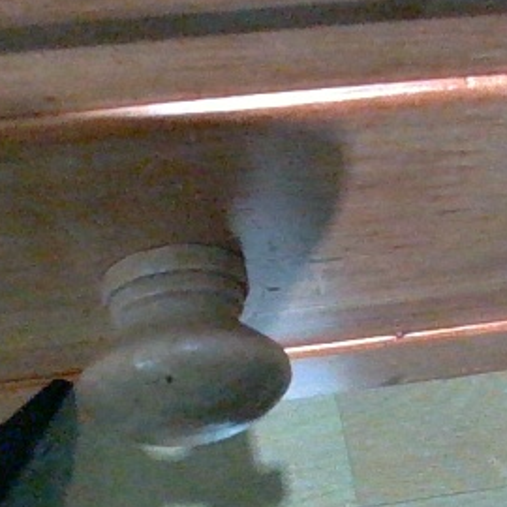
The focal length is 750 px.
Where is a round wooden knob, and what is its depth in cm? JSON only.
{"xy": [186, 357], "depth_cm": 7.9}
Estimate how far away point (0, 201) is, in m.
0.07
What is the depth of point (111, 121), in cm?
6.7
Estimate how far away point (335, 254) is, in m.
0.10
